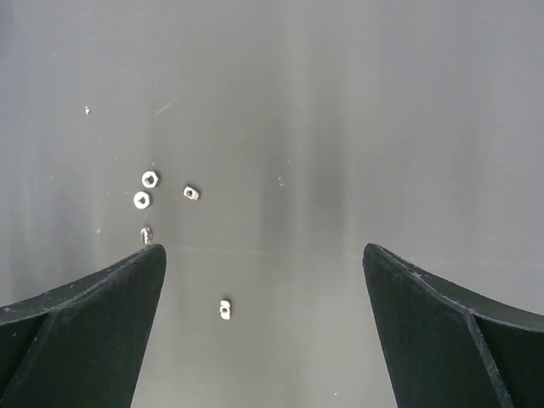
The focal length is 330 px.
The tiny silver nut @ (189,191) lies roughly 5.9 inches from the fingertips.
